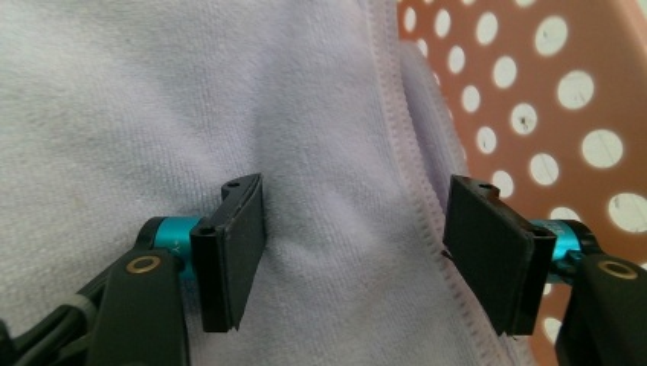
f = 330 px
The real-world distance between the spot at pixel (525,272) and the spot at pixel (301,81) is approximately 10.6 cm.
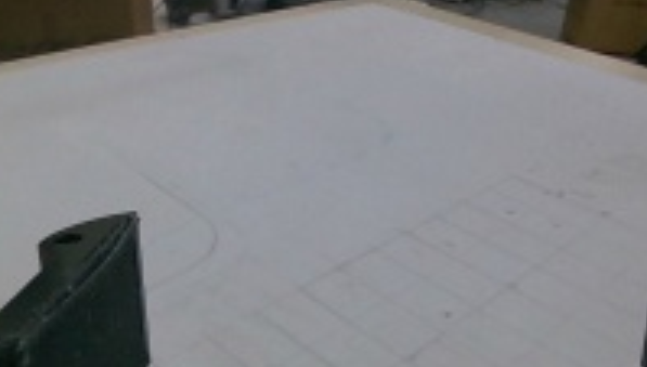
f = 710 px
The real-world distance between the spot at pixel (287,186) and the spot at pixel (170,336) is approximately 10.8 cm.
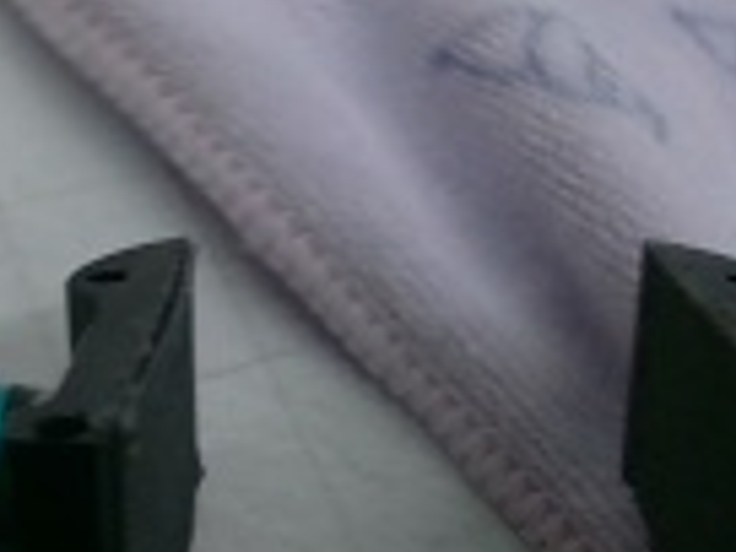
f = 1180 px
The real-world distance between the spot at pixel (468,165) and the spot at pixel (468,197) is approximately 0.4 cm.
